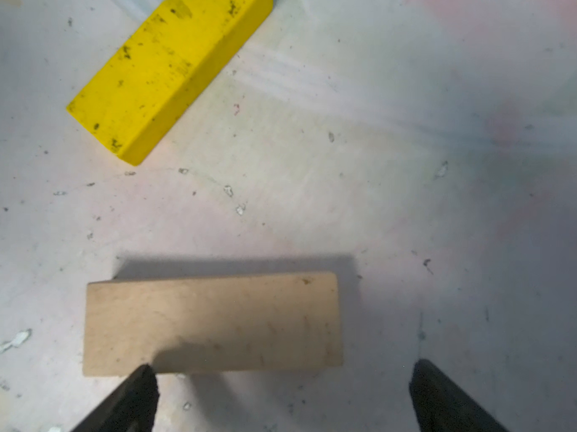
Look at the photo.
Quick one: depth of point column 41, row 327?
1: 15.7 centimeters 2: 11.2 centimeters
2
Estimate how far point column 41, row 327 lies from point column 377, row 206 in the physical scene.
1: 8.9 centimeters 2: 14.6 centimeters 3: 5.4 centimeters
2
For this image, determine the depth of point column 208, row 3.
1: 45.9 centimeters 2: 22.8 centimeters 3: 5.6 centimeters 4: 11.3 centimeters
4
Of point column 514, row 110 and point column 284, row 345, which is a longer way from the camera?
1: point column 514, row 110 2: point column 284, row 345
1
